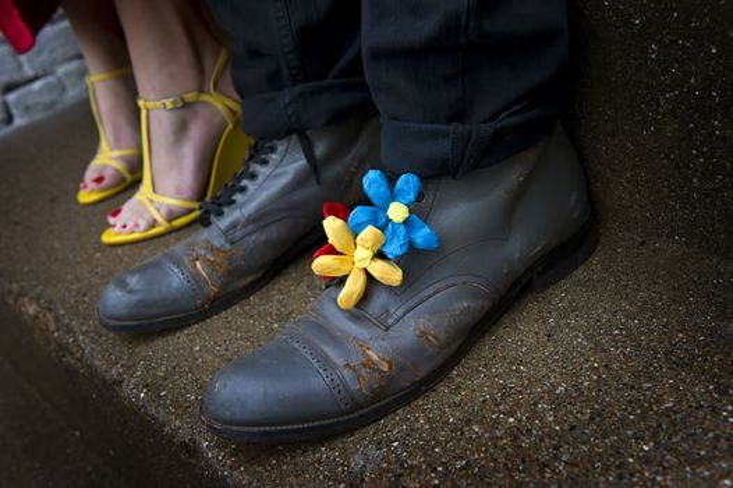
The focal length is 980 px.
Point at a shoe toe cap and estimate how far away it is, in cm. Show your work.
Pixel: (268, 391)
Endpoints: (204, 398), (328, 386)
Size in pixels = √((328 − 204)² + (398 − 386)²) = 125 px
True size ≈ 7.8 cm
Distance from the camera = focal length × true size ÷ size in pixels = 980 × 7.8 ÷ 125 = 61.2 cm
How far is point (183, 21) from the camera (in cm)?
86.6
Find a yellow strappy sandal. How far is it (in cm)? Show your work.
Pixel: (219, 163)
Endpoints: (138, 241), (227, 53)
Size in pixels = √((227 − 138)² + (241 − 53)²) = 208 px
True size ≈ 18.7 cm
Distance from the camera = focal length × true size ÷ size in pixels = 980 × 18.7 ÷ 208 = 88.1 cm
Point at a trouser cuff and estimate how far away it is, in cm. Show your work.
Pixel: (459, 144)
Endpoints: (382, 154), (551, 131)
Size in pixels = √((551 − 382)² + (154 − 131)²) = 171 px
True size ≈ 10.9 cm
Distance from the camera = focal length × true size ÷ size in pixels = 980 × 10.9 ÷ 171 = 62.5 cm
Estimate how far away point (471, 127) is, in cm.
61.9
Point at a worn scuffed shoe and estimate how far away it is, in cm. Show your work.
Pixel: (415, 313)
Endpoints: (229, 438), (583, 176)
Size in pixels = √((583 − 229)² + (438 − 176)²) = 440 px
True size ≈ 28.7 cm
Distance from the camera = focal length × true size ÷ size in pixels = 980 × 28.7 ÷ 440 = 63.9 cm
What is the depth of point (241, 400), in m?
0.61
